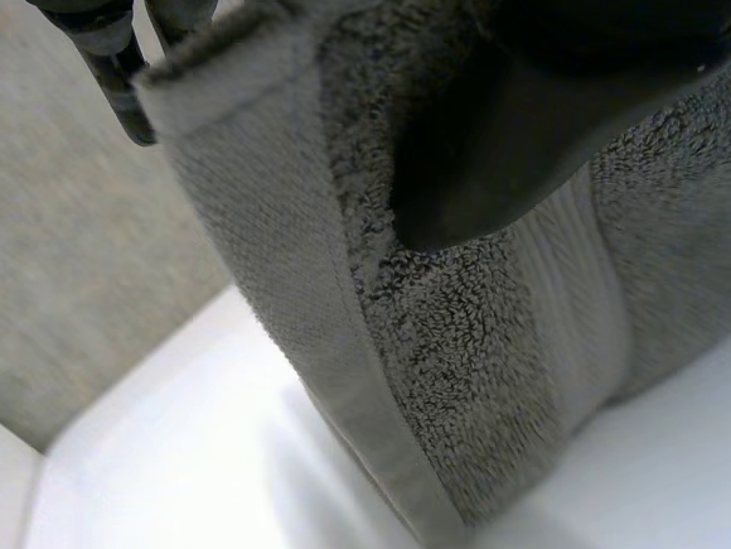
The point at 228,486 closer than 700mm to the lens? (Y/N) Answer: Y.
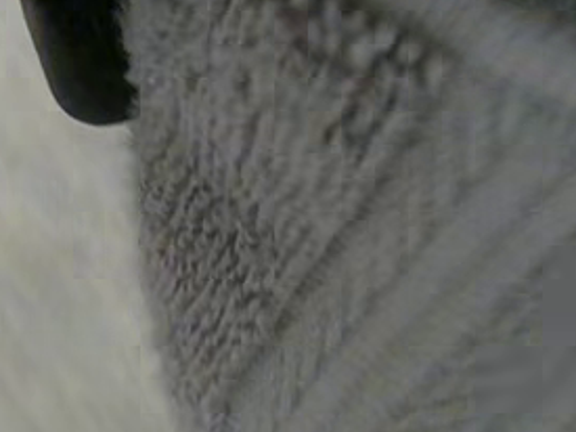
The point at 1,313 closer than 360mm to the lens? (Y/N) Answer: N.
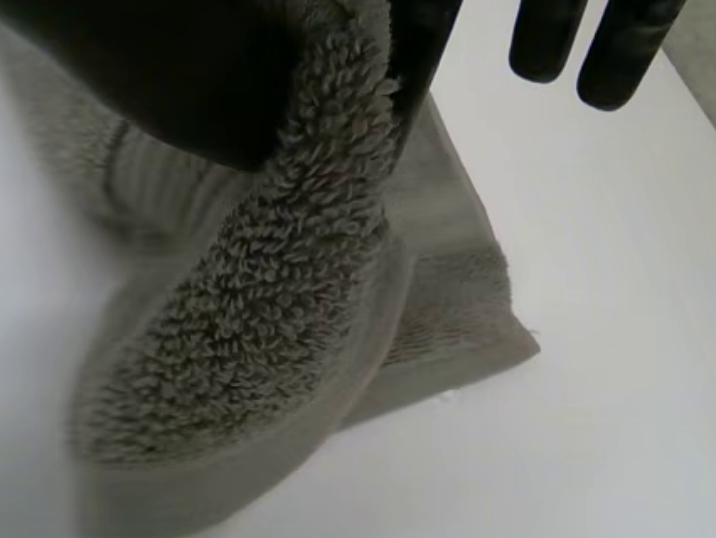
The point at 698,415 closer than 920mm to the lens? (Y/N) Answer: Y.
